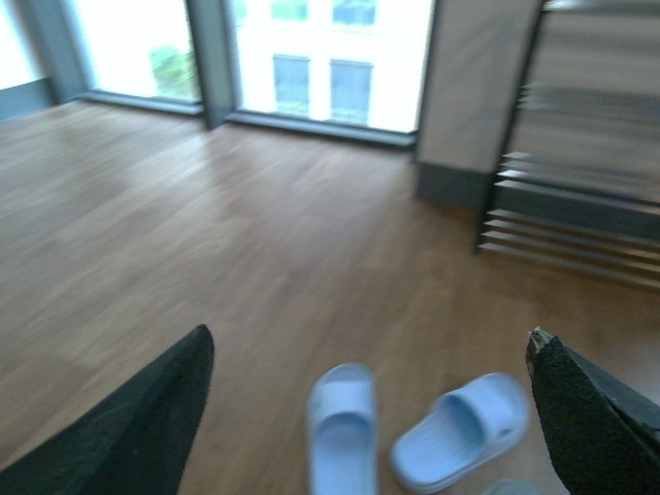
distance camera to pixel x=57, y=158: 149.5 centimeters
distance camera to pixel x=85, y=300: 85.8 centimeters
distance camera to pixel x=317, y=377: 70.1 centimeters
